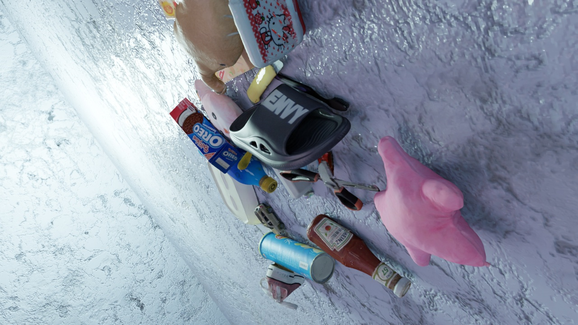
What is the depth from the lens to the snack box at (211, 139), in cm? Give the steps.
Edges: (174, 108), (236, 165)
Real span parallel to the image plane ≈ 17.8 cm
Apparent span = √((236 - 174)² + (165 - 108)²) = 84 px
Focal length ≈ 410 px
Depth = focal length × real span / apparent span = 410 × 17.8 / 84 = 86.9 cm
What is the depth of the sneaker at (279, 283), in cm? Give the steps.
Edges: (260, 287), (296, 305)
Real span parallel to the image plane ≈ 10.0 cm
Apparent span = √((296 - 260)² + (305 - 287)²) = 40 px
Depth = focal length × real span / apparent span = 410 × 10.0 / 40 = 102.5 cm
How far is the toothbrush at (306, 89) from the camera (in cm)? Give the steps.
Edges: (274, 77), (348, 108)
Real span parallel to the image plane ≈ 11.6 cm
Apparent span = √((348 - 274)² + (108 - 77)²) = 80 px
Depth = focal length × real span / apparent span = 410 × 11.6 / 80 = 59.5 cm
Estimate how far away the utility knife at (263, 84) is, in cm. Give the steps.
Edges: (278, 60), (250, 101)
Real span parallel to the image plane ≈ 7.9 cm
Apparent span = √((278 - 250)² + (101 - 60)²) = 50 px
Depth = focal length × real span / apparent span = 410 × 7.9 / 50 = 64.8 cm
